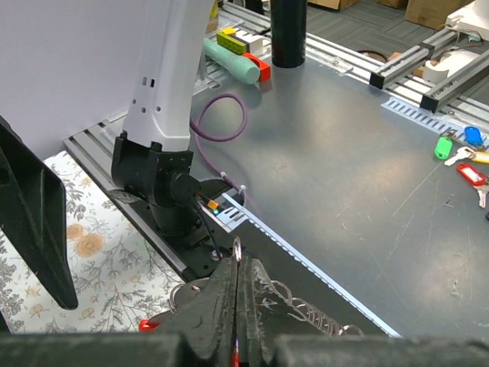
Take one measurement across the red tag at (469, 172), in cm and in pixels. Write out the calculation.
Physical span ~ 4.5 cm
Edges: (459, 164), (482, 183)
Span in the image = sqrt((482 - 459)**2 + (183 - 164)**2) = 30 px
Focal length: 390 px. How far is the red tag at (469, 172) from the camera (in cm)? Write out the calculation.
Depth = focal length * physical span / span in the image = 390 * 4.5 / 30 = 58.5 cm
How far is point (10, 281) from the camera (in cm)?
51.5
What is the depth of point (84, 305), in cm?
48.3
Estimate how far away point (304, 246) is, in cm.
51.2
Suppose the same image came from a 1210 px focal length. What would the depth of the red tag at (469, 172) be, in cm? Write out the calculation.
Depth = focal length * physical span / span in the image = 1210 * 4.5 / 30 = 181.5 cm
